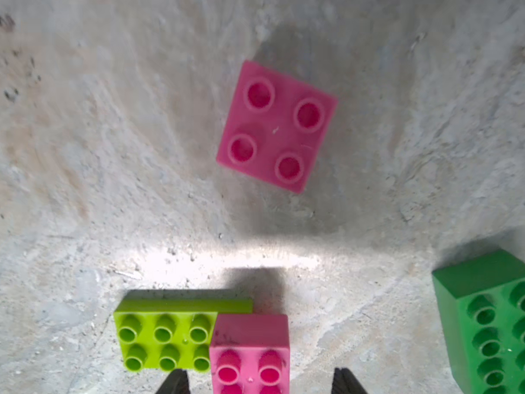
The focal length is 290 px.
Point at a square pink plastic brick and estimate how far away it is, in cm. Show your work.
Location: (281, 113)
Edges: (229, 110), (320, 144)
Apparent span = sqrt((320 - 229)**2 + (144 - 110)**2) = 97 px
True span ~ 3.1 cm
Depth = focal length * true span / apparent span = 290 * 3.1 / 97 = 9.3 cm
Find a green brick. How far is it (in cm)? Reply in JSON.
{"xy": [489, 293], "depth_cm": 11.6}
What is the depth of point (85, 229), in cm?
12.8
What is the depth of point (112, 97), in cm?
11.1
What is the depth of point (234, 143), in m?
0.096
